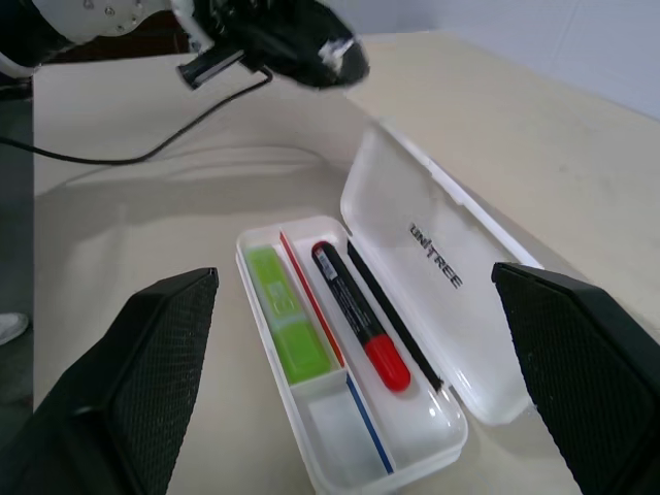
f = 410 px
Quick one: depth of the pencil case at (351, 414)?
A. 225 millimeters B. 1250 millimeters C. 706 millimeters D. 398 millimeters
A. 225 millimeters
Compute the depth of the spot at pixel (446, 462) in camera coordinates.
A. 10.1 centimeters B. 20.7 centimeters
B. 20.7 centimeters
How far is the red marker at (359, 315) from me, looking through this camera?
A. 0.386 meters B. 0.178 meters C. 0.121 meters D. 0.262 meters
D. 0.262 meters
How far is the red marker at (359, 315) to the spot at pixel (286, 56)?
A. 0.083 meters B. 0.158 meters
B. 0.158 meters
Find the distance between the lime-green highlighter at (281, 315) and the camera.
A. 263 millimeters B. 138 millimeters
A. 263 millimeters
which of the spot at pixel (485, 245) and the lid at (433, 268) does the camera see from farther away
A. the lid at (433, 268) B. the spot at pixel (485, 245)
A. the lid at (433, 268)
